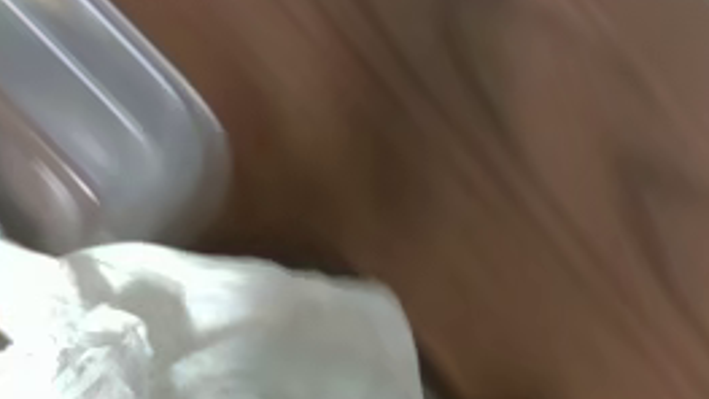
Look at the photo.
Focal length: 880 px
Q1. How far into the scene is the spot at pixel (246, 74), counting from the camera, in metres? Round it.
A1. 0.32m

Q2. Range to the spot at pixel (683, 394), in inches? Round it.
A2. 14in

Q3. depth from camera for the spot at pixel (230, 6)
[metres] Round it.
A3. 0.32m

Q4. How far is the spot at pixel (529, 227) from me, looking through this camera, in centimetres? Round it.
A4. 35cm

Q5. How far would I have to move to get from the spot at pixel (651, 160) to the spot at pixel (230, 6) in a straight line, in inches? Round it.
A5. 7in

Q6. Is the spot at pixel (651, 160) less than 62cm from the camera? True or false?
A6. true

